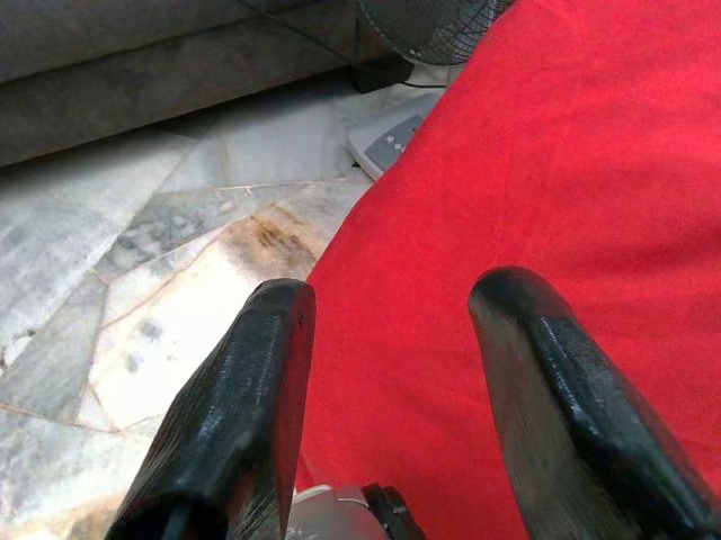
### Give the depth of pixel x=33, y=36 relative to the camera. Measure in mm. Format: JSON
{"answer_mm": 540}

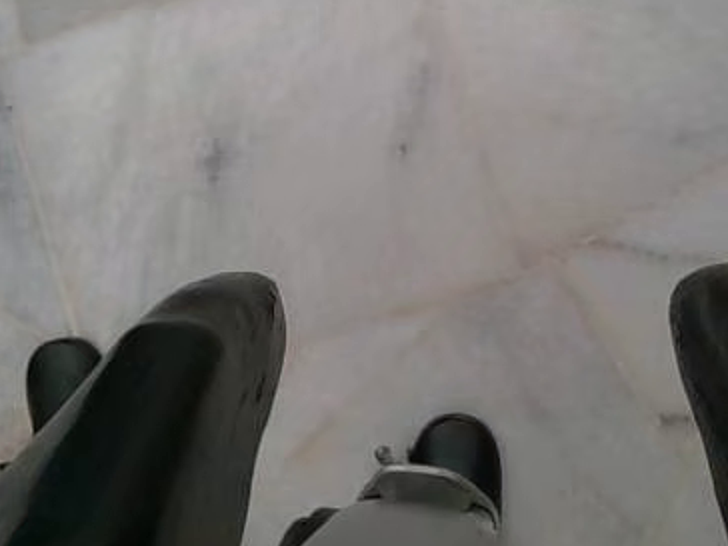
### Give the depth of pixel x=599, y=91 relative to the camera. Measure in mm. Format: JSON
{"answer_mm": 618}

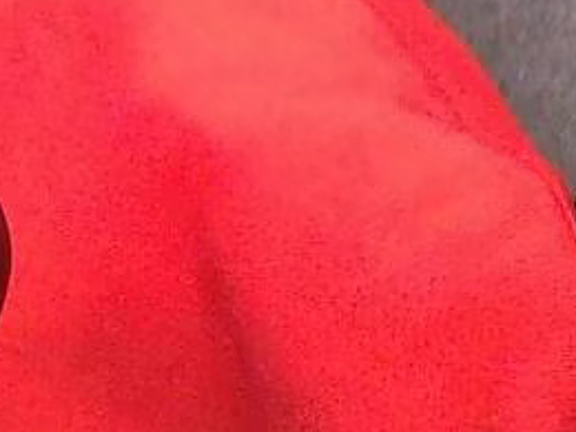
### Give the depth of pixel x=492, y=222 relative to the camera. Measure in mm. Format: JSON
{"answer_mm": 90}

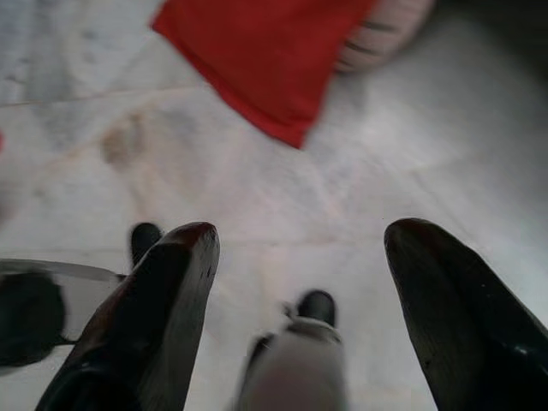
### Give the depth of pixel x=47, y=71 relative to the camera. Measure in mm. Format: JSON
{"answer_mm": 807}

